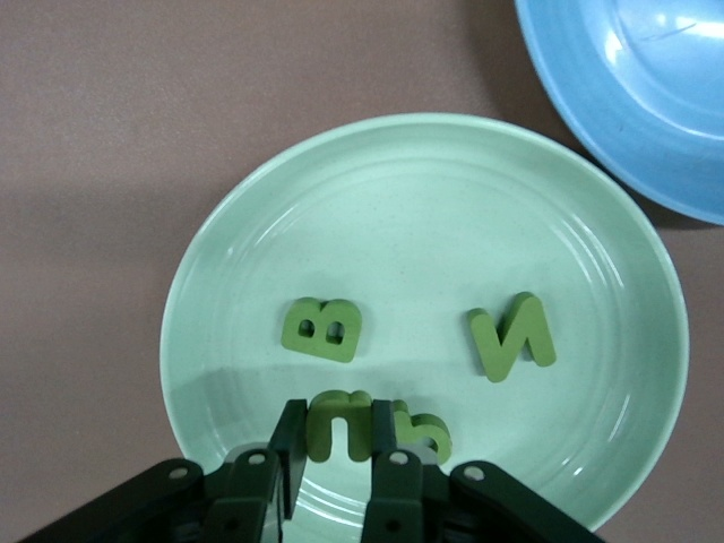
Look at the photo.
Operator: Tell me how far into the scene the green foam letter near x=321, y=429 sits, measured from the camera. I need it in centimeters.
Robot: 15.3
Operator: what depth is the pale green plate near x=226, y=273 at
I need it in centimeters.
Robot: 17.0
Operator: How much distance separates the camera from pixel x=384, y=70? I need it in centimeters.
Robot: 16.1
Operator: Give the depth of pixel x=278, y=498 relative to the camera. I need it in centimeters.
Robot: 11.2
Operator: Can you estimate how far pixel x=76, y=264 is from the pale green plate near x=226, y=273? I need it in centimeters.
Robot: 7.1
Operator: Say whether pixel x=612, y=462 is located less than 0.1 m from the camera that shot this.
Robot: no
